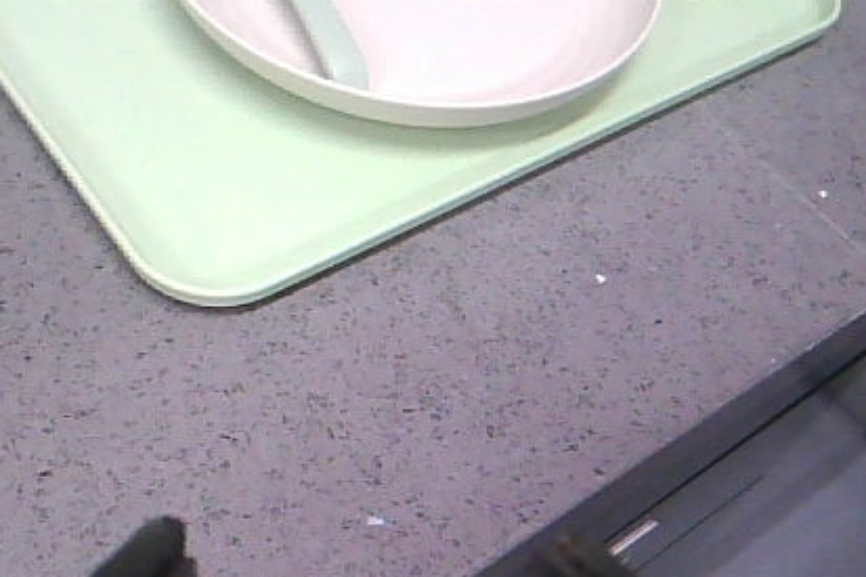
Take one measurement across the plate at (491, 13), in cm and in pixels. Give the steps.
Actual size ≈ 19.4 cm
Edges: (189, 14), (657, 14)
Size in the image = 657 − 189 = 468 px
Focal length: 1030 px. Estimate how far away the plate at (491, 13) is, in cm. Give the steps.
Depth = focal length × actual size ÷ size in the image = 1030 × 19.4 ÷ 468 = 42.7 cm
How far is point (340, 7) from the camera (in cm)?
44.7
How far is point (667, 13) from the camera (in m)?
0.484
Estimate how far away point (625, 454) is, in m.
0.346
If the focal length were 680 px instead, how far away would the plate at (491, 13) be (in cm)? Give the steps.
Depth = focal length × actual size ÷ size in the image = 680 × 19.4 ÷ 468 = 28.2 cm
